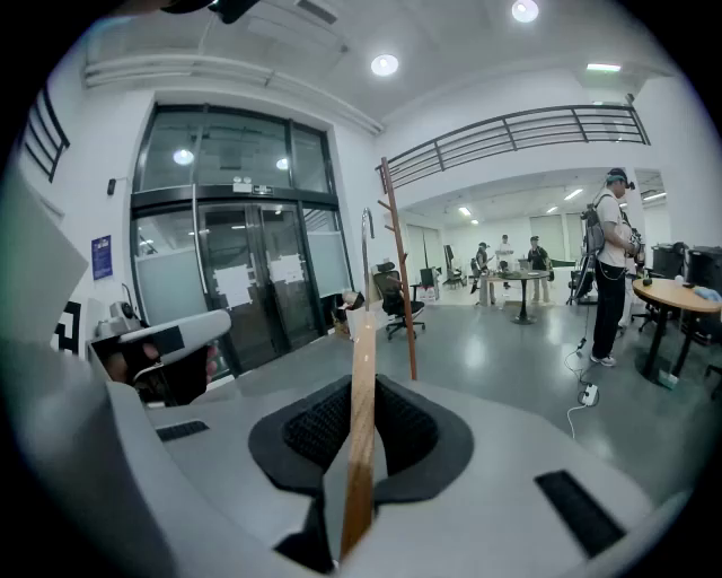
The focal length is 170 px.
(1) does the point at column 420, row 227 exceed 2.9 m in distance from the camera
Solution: yes
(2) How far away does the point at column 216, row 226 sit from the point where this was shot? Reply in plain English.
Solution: I'd estimate 1.93 m.
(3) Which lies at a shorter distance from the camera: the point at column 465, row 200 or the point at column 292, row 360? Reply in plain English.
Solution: That's the point at column 292, row 360.
